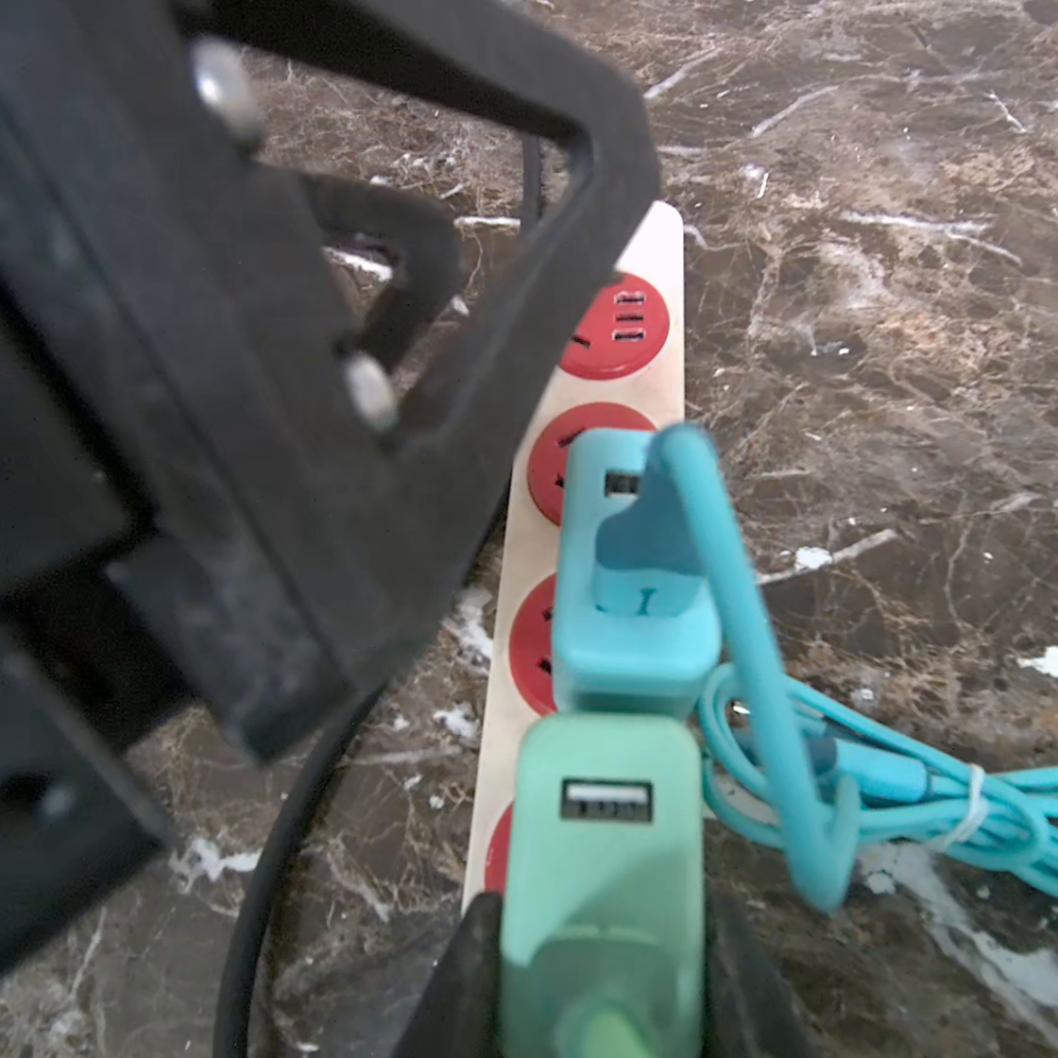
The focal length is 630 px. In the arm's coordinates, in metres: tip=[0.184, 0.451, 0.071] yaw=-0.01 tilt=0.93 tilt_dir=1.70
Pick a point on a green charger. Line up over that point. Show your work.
Green charger: at (606, 843)
Going straight down, the gripper lands at: (605, 924)
Gap right in the image ≈ 0.004 m
Gap up in the image ≈ 0.009 m
Image right, in the arm's axes = (cos(yaw), sin(yaw)) = (cos(-0.01), sin(-0.01)) = (1.000, -0.010)
Image up, in the arm's axes = (-sin(yaw), cos(yaw)) = (0.010, 1.000)
Move = gap right * image right + gap up * image up = 0.004 * (1.000, -0.010) + 0.009 * (0.010, 1.000) = (0.004, 0.009) m
Target = tip + move = (0.184, 0.451) + (0.004, 0.009) = (0.188, 0.460) m
Distance to move = sqrt(0.004^2 + 0.009^2) = 0.010 m
Lined up to begin with (within 0.02 m)? 0.010 < 0.02, so yes
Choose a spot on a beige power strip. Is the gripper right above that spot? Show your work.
Beige power strip: at (653, 283)
Going straight down, the gripper lands at: (605, 924)
Gap right in the image ≈ 0.008 m
Gap up in the image ≈ 0.155 m
Image right, in the arm's axes = (cos(yaw), sin(yaw)) = (cos(-0.01), sin(-0.01)) = (1.000, -0.010)
Image up, in the arm's axes = (-sin(yaw), cos(yaw)) = (0.010, 1.000)
Move = gap right * image right + gap up * image up = 0.008 * (1.000, -0.010) + 0.155 * (0.010, 1.000) = (0.010, 0.155) m
Target = tip + move = (0.184, 0.451) + (0.010, 0.155) = (0.194, 0.606) m
Distance to move = sqrt(0.010^2 + 0.155^2) = 0.155 m
Lined up (within 0.02 m)? 0.155 >= 0.02, so no
